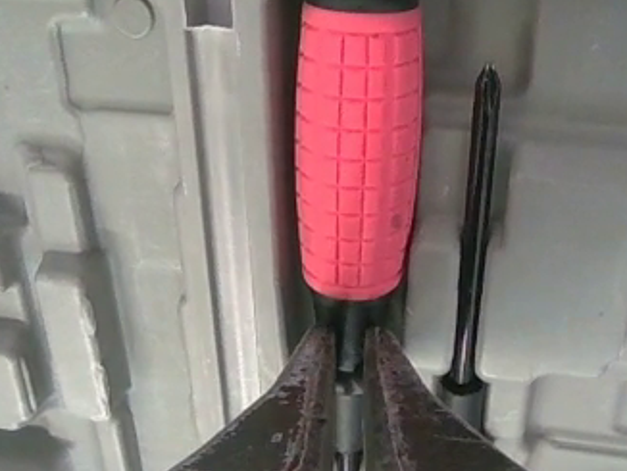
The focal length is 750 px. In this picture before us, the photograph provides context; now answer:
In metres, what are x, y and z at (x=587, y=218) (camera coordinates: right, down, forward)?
(0.049, -0.003, 0.130)

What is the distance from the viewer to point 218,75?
13.2 centimetres

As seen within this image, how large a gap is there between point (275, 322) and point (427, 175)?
0.139ft

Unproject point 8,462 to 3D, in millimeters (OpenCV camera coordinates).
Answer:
(-83, 62, 207)

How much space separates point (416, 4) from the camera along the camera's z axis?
12.0 cm

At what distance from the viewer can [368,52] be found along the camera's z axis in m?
0.119

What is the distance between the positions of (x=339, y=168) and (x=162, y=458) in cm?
11.0

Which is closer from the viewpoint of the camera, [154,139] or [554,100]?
[554,100]

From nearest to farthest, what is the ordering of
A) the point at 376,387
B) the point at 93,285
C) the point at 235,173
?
the point at 376,387 < the point at 235,173 < the point at 93,285

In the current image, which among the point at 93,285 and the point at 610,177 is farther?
the point at 93,285

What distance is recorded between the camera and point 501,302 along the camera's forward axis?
14.2 centimetres

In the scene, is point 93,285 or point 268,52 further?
point 93,285

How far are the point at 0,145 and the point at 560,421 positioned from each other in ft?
0.448

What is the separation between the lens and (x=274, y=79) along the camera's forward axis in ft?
0.430

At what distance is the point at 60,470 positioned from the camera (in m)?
0.209

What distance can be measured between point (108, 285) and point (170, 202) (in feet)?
0.093

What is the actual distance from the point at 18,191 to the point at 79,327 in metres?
0.033

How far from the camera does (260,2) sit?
4.91 inches

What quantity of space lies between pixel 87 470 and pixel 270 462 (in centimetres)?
14.7

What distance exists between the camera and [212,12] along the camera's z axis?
0.476ft

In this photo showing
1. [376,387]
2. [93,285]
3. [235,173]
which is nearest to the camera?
[376,387]

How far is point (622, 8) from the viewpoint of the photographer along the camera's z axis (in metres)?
0.121

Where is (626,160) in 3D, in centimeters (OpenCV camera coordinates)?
(5.3, -1.3, 12.5)
